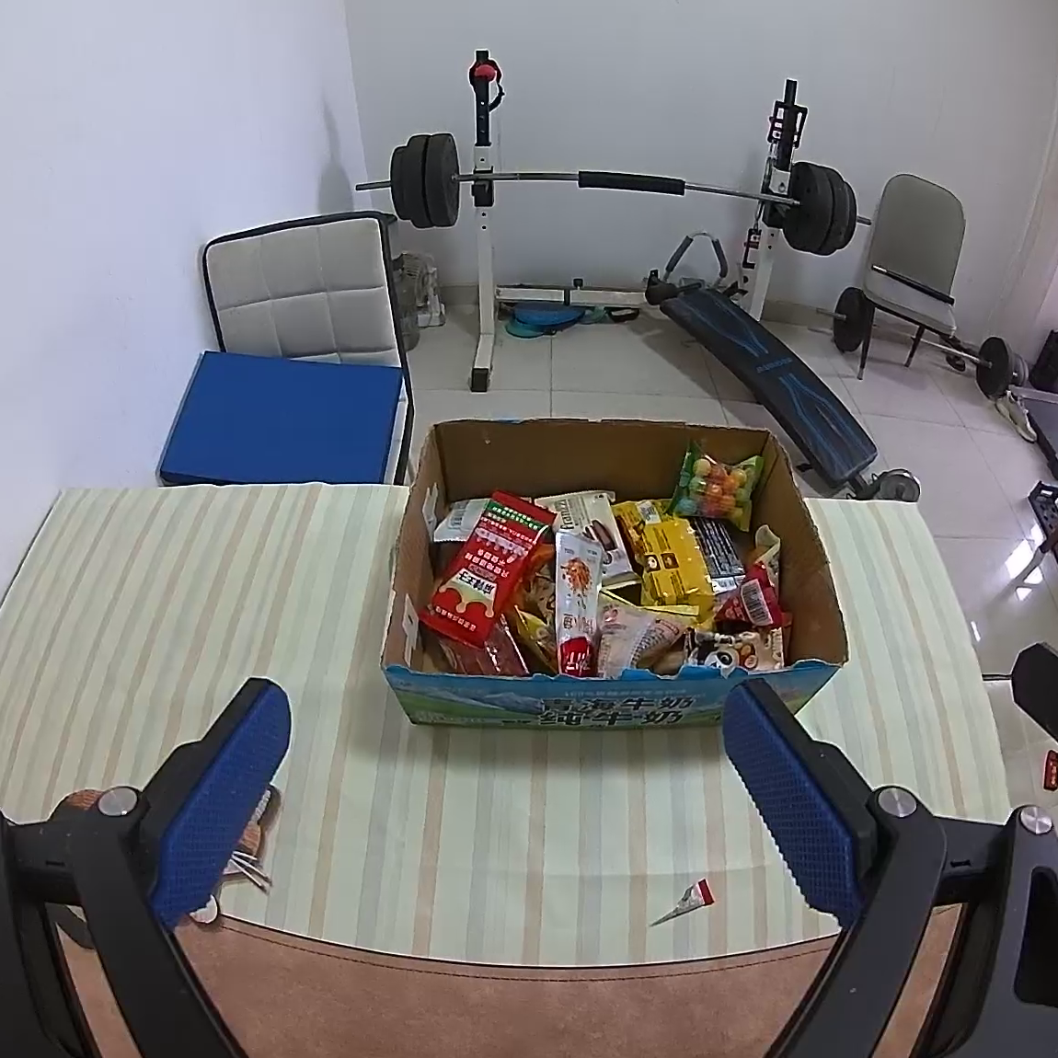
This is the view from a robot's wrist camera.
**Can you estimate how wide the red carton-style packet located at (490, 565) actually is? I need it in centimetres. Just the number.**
5.8

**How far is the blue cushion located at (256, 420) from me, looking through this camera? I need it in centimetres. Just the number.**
97.2

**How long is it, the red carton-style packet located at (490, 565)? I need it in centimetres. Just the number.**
13.8

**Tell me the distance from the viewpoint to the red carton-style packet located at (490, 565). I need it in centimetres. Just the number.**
47.7

